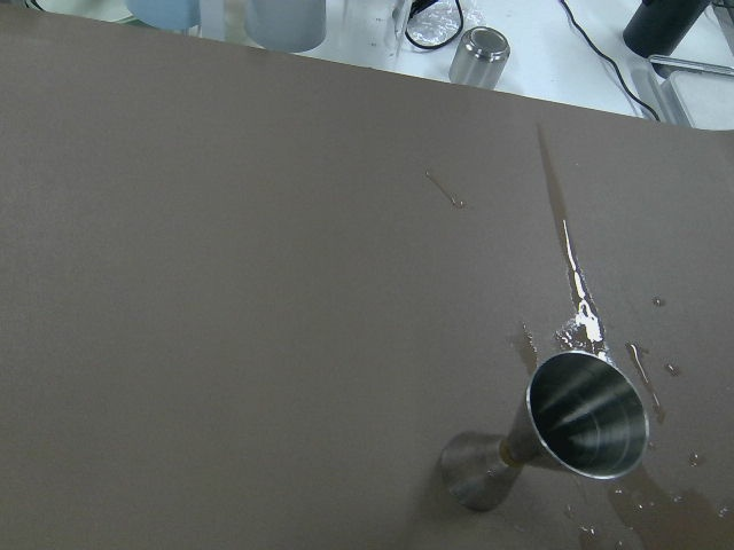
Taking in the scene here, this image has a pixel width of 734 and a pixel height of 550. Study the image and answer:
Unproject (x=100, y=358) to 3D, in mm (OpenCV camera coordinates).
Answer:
(-145, 44, 290)

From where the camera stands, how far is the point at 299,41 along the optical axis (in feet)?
1.566

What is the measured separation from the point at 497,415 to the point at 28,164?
0.334 m

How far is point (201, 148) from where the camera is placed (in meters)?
0.374

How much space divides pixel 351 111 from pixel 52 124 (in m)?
0.212

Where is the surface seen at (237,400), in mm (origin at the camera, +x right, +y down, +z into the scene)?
(-71, 67, 291)

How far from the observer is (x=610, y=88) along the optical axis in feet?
2.190

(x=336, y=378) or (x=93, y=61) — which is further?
(x=93, y=61)

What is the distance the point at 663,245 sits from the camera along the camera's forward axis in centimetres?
40.4

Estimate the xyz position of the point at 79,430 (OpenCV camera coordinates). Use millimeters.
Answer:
(-146, 77, 270)

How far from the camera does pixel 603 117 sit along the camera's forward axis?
18.42 inches

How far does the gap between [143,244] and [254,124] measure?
126 millimetres

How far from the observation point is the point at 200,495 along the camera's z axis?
26.4 cm

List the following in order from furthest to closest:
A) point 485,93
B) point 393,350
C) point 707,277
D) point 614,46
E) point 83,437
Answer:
point 614,46 > point 485,93 > point 707,277 > point 393,350 > point 83,437

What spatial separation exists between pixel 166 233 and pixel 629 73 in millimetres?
631

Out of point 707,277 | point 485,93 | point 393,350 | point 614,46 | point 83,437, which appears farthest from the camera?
point 614,46

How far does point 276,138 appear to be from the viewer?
0.391 m

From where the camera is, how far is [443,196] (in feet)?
1.283

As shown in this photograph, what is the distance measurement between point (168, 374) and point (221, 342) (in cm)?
3.3

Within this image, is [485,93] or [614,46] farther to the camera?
[614,46]

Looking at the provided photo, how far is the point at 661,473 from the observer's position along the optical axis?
312mm

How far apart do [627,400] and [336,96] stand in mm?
316

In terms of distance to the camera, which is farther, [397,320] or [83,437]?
[397,320]
